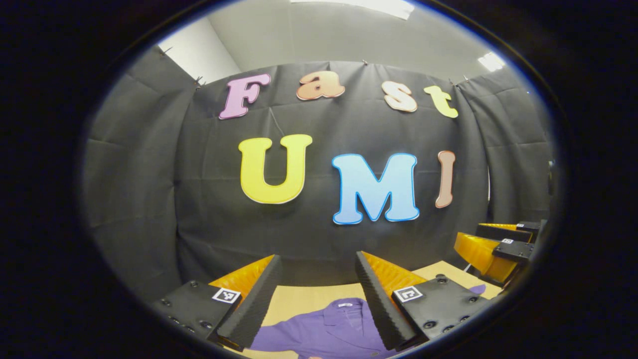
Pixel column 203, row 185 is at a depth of 722 mm.
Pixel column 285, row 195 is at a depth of 730 mm.
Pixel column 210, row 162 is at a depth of 733 mm.
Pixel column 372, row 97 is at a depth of 763 mm.
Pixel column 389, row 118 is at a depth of 753 mm.
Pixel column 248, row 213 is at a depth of 716 mm.
